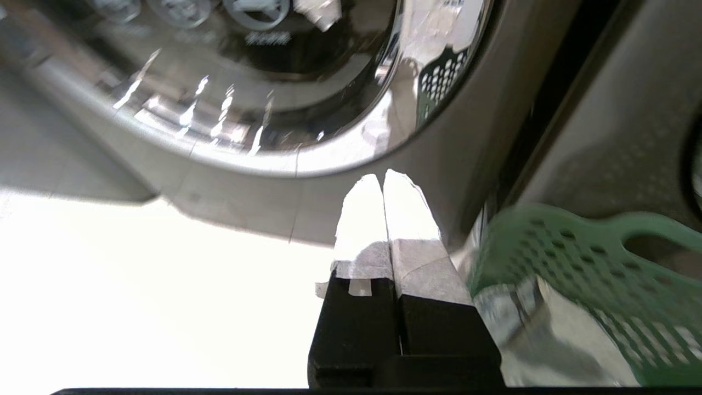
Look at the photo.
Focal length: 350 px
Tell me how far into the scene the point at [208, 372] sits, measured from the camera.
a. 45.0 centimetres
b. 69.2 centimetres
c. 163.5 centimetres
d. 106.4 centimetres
b
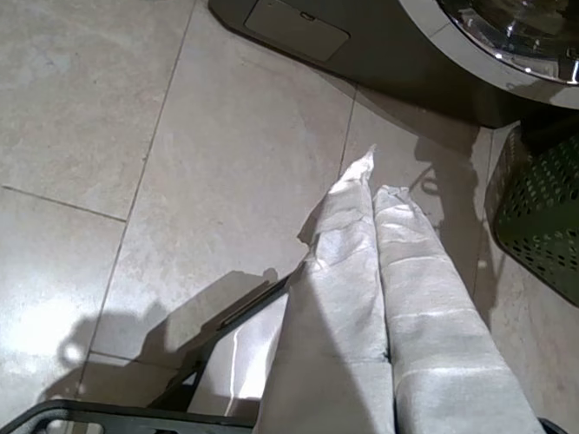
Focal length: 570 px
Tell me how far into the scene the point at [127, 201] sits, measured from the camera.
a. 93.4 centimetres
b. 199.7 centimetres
a
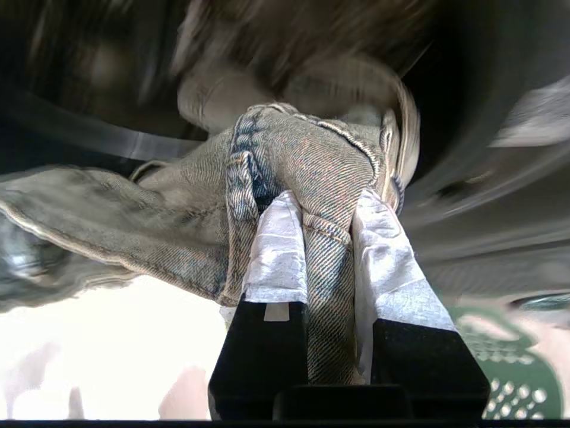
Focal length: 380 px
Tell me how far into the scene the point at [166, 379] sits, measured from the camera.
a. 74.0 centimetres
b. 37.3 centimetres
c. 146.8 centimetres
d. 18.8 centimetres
a
